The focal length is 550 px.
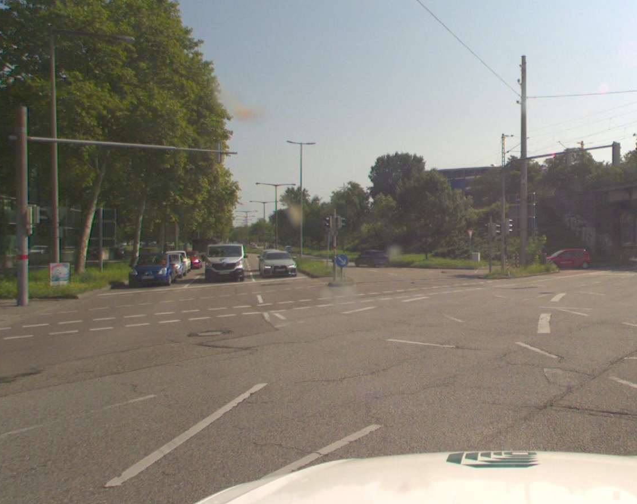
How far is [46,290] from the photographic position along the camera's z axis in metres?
23.9

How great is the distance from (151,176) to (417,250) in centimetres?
2685

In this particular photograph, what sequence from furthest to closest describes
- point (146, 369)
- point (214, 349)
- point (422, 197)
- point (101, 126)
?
1. point (422, 197)
2. point (101, 126)
3. point (214, 349)
4. point (146, 369)

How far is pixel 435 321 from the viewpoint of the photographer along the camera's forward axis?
12.2m

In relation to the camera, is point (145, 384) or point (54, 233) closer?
point (145, 384)

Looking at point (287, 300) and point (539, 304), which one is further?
point (287, 300)

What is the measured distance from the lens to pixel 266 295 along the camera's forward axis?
72.6 ft

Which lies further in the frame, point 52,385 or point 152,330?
point 152,330

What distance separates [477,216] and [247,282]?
41.2 metres

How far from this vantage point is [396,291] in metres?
21.7

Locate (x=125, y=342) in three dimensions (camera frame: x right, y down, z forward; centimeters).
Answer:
(-342, 170, 1211)

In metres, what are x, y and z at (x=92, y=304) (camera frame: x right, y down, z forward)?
(-7.14, 1.75, 21.79)

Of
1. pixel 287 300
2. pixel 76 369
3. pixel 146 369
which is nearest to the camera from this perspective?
pixel 146 369

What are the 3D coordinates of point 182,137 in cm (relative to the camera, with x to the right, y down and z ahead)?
(-610, -556, 3017)

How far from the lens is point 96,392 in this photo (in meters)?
7.79

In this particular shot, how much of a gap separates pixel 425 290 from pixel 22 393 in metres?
15.6

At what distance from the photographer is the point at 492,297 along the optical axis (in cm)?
1730

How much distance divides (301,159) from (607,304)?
36.8m

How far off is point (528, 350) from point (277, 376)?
3.75m

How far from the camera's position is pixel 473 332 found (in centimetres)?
1036

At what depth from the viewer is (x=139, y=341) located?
1201 centimetres

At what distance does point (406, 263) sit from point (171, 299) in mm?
29015

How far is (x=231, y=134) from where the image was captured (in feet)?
103
